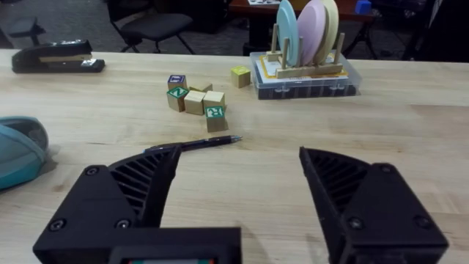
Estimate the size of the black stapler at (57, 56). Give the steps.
Physical size ~ 16.0 cm
Opposite edges: (12, 57), (91, 56)
Size in the image = sqrt((91 - 12)**2 + (57 - 56)**2) = 79 px
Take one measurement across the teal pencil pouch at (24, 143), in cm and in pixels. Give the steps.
Physical size ~ 8.5 cm
Opposite edges: (24, 116), (24, 182)
Size in the image = 182 - 116 = 66 px
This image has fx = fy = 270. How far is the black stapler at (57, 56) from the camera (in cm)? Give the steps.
Distance = focal length * physical size / size in the image = 270 * 16.0 / 79 = 54.7 cm
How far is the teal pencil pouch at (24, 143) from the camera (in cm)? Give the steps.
Distance = focal length * physical size / size in the image = 270 * 8.5 / 66 = 34.8 cm
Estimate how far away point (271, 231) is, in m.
0.304
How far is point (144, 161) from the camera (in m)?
0.157
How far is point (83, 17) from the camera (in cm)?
319.0
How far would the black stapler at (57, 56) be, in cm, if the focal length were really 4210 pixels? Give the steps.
Distance = focal length * physical size / size in the image = 4210 * 16.0 / 79 = 852.7 cm
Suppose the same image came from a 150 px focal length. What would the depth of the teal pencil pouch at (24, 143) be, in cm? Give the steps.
Distance = focal length * physical size / size in the image = 150 * 8.5 / 66 = 19.3 cm
